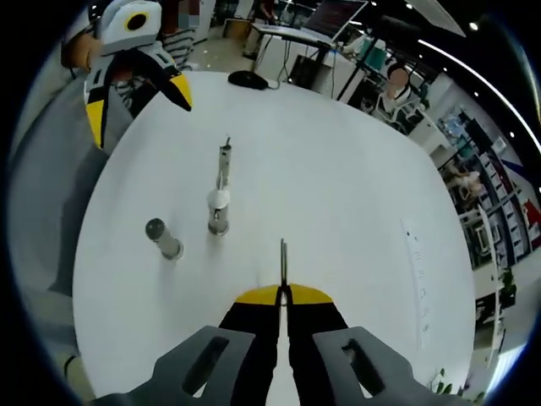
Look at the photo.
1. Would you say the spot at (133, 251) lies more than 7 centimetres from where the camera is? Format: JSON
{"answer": true}
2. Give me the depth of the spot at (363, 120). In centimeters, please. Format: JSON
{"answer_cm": 51.4}
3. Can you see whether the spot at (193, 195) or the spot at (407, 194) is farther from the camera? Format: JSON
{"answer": "spot at (407, 194)"}
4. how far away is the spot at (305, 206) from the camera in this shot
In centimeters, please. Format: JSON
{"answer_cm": 26.0}
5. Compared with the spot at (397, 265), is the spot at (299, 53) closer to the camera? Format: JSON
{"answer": false}
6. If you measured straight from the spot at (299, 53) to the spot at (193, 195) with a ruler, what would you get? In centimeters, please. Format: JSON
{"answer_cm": 193.6}
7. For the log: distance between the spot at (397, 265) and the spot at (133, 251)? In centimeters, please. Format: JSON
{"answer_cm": 40.7}
